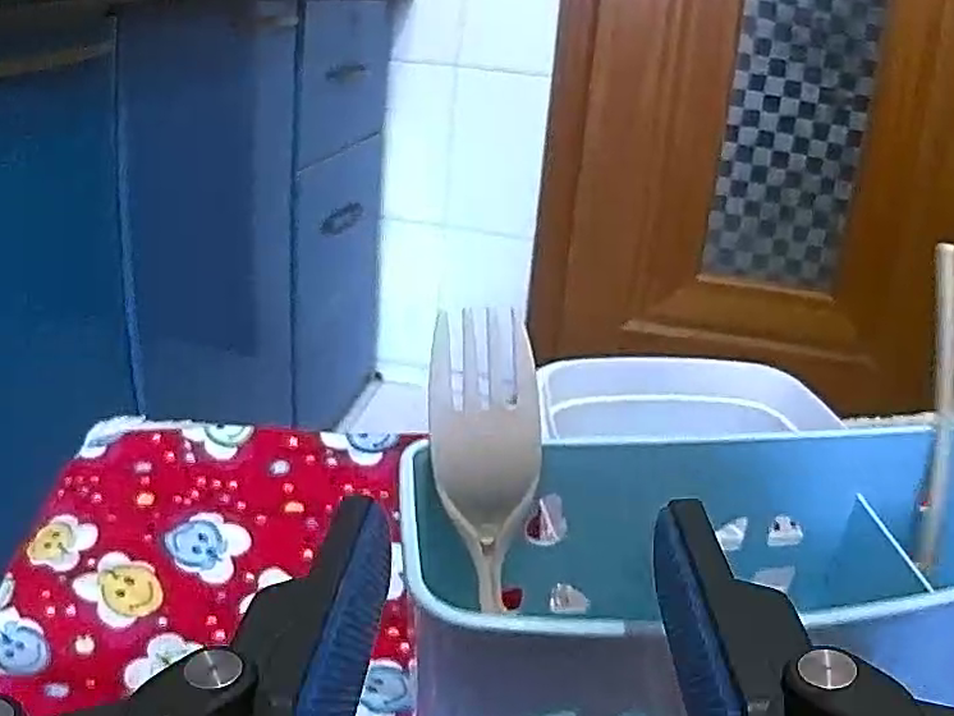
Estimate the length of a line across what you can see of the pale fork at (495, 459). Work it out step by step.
Actual size ≈ 2.5 cm
Opposite edges: (432, 463), (540, 457)
Size in pixels = √((540 − 432)² + (463 − 457)²) = 108 px
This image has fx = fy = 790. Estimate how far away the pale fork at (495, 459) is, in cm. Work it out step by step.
Depth = focal length × actual size ÷ size in pixels = 790 × 2.5 ÷ 108 = 18.3 cm
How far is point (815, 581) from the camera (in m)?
0.215
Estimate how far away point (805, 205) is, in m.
1.324
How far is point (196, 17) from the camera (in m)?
0.699
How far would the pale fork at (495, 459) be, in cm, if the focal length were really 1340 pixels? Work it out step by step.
Depth = focal length × actual size ÷ size in pixels = 1340 × 2.5 ÷ 108 = 31.0 cm
